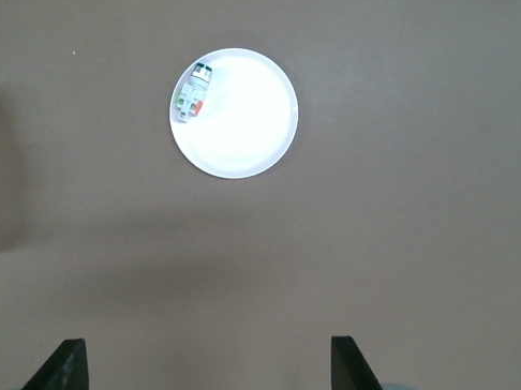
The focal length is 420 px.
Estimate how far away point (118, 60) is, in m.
0.605
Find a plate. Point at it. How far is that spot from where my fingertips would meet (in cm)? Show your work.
Where the fingertips would meet: at (208, 345), depth ≈ 16.4 cm
Plate: at (241, 131), depth ≈ 61.2 cm
Ahead = object depth - fingertip depth = 61.2 - 16.4 = 44.8 cm
Right of the fingertips ≈ 1.9 cm
Down from the fingertips ≈ -15.3 cm
Total distance = √(ahead² + right² + down²) = √(44.8² + 1.9² + (-15.3)²) = 47.4 cm
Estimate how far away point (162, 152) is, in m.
0.621
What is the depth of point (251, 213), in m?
0.629
